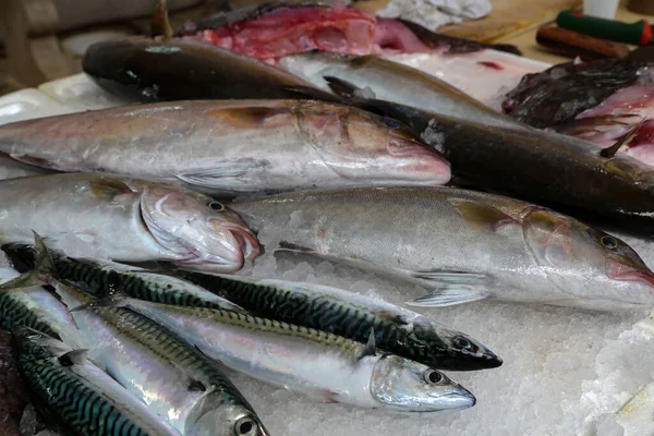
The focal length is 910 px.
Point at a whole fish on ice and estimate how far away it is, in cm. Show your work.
Location: (352, 318)
Opposite edges: (178, 270), (500, 360)
Apparent size = sqrt((500 - 178)^2 + (360 - 270)^2) = 334 px
Real size ≈ 27.3 cm
Depth = focal length * real size / apparent size = 910 * 27.3 / 334 = 74.4 cm
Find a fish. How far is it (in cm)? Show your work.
Location: (312, 359)
Opposite edges: (125, 303), (472, 404)
Apparent size = sqrt((472 - 125)^2 + (404 - 303)^2) = 361 px
Real size ≈ 27.8 cm
Depth = focal length * real size / apparent size = 910 * 27.8 / 361 = 70.1 cm
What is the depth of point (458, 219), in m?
0.80
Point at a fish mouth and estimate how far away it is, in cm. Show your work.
Location: (244, 240)
Opposite edges: (222, 222), (257, 255)
Apparent size = sqrt((257 - 222)^2 + (255 - 222)^2) = 48 px
Real size ≈ 4.3 cm
Depth = focal length * real size / apparent size = 910 * 4.3 / 48 = 81.5 cm
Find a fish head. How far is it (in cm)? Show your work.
Location: (372, 148)
Opposite edges: (300, 122), (450, 176)
Apparent size = sqrt((450 - 300)^2 + (176 - 122)^2) = 159 px
Real size ≈ 15.3 cm
Depth = focal length * real size / apparent size = 910 * 15.3 / 159 = 87.6 cm
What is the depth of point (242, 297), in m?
0.77
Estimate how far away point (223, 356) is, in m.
0.71
